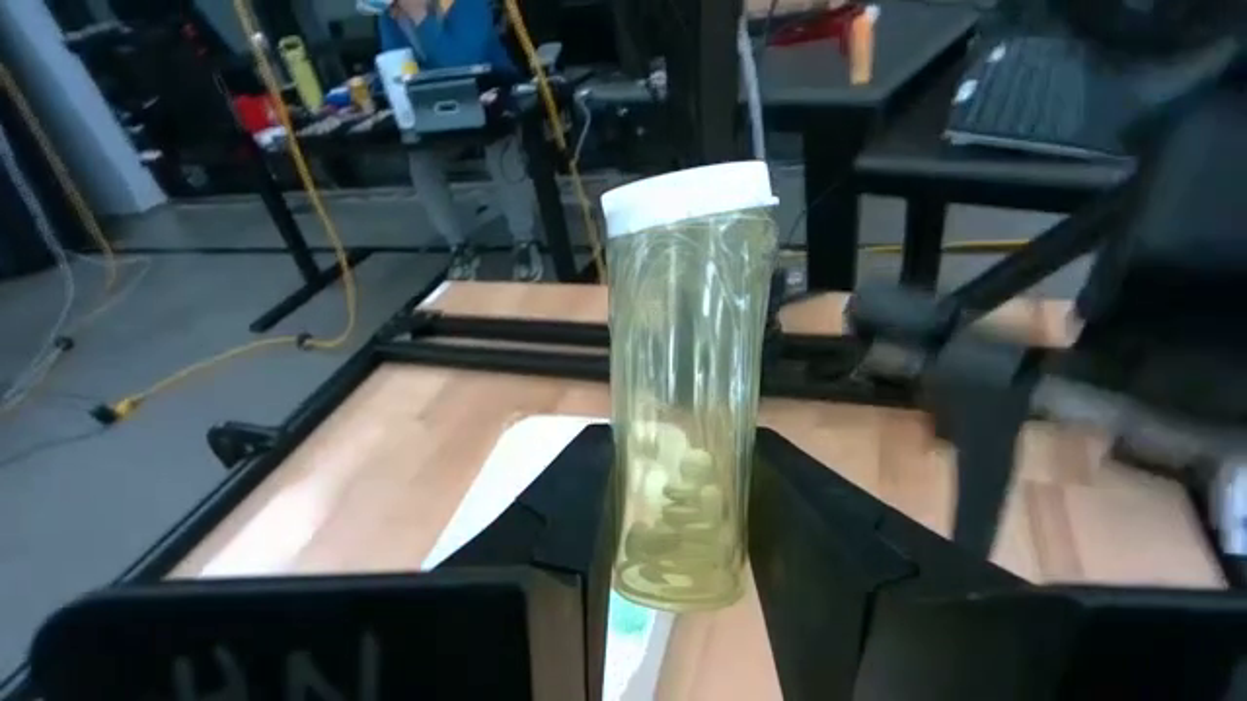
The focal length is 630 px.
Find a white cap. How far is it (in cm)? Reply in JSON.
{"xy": [690, 197], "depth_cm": 9.1}
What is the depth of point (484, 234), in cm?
327.2
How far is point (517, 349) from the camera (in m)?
0.683
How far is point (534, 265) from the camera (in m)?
2.810
